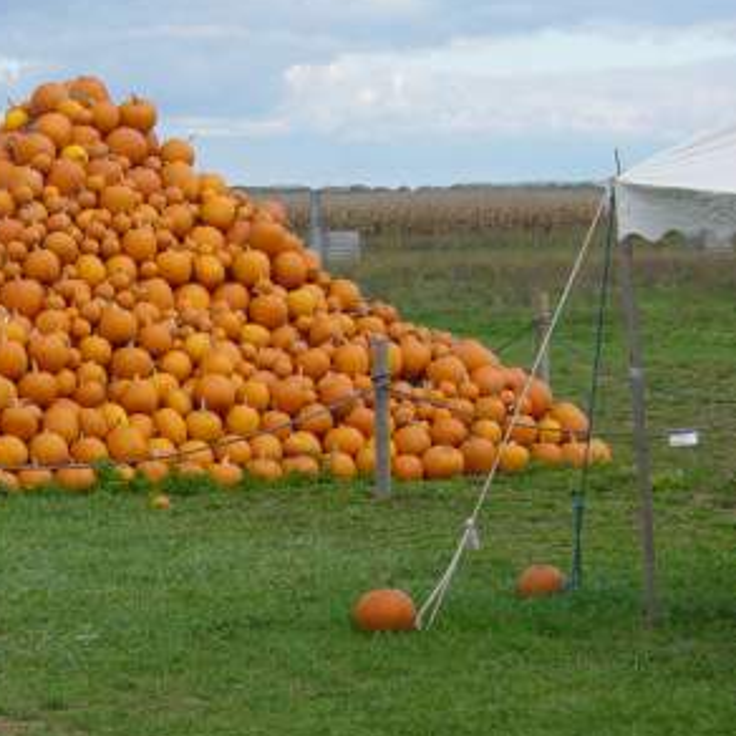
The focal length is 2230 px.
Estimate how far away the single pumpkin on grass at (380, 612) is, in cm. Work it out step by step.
Opposite edges: (352, 609), (416, 609)
True size ≈ 30.8 cm
Size in pixels = 416 − 352 = 64 px
Distance from the camera = focal length × true size ÷ size in pixels = 2230 × 30.8 ÷ 64 = 1073.2 cm
